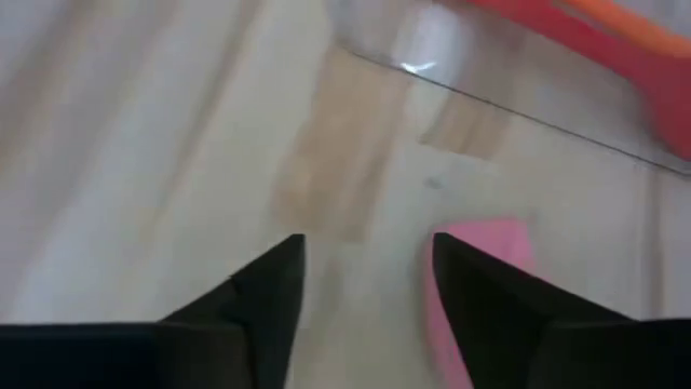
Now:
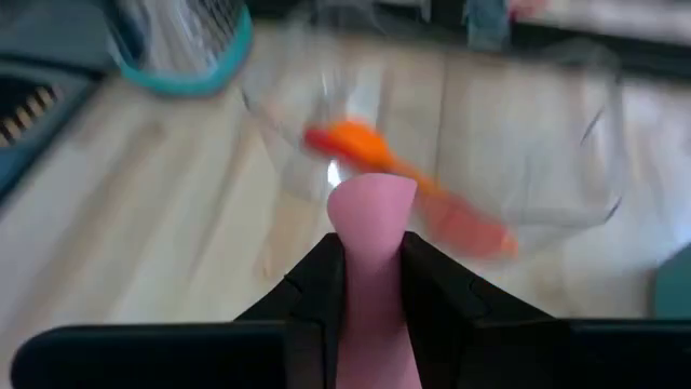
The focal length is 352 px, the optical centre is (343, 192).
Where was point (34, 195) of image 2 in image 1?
out of view
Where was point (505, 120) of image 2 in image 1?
out of view
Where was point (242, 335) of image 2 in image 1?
on the gripper
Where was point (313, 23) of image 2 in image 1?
out of view
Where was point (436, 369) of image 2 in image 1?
on the gripper
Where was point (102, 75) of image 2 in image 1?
out of view
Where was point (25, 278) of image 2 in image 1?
out of view
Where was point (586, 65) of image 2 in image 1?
out of view
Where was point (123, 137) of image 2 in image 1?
out of view
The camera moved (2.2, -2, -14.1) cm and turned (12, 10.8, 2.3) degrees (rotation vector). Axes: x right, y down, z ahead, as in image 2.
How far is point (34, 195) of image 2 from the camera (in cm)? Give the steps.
In image 1: out of view, so can't triangulate
Depth ≈ 30.7 cm
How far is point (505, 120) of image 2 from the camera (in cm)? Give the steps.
In image 1: out of view, so can't triangulate
Depth ≈ 36.7 cm
